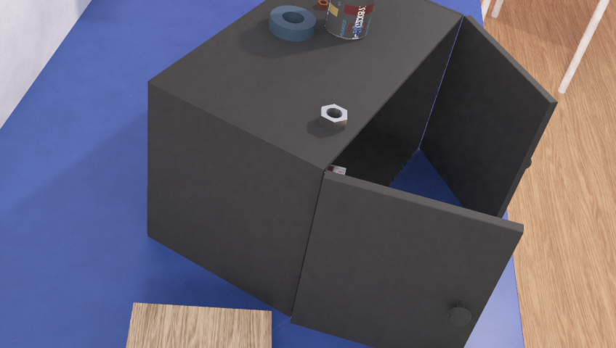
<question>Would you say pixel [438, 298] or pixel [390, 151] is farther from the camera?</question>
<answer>pixel [390, 151]</answer>
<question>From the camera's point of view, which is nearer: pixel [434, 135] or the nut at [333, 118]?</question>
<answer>nut at [333, 118]</answer>
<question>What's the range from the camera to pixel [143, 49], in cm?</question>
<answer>145.1</answer>
